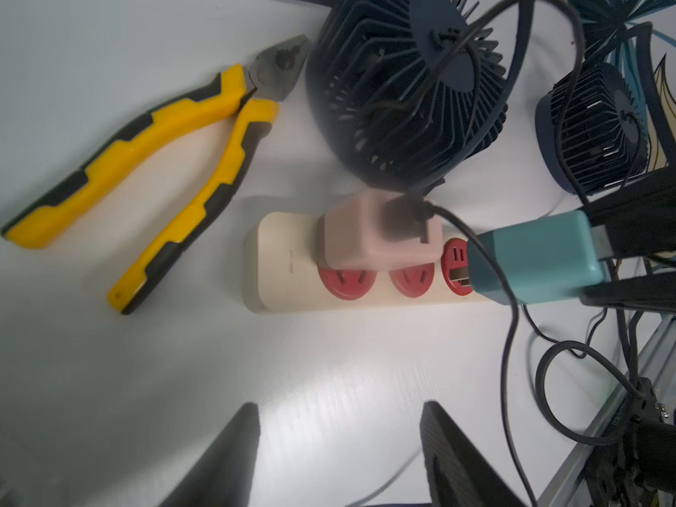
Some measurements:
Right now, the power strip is 6 centimeters from the gripper tips.
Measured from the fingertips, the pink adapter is 6 centimeters away.
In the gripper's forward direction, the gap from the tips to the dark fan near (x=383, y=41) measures 11 centimeters.
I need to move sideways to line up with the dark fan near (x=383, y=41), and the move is 2 centimeters to the right.
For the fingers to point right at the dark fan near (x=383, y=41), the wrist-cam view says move up.
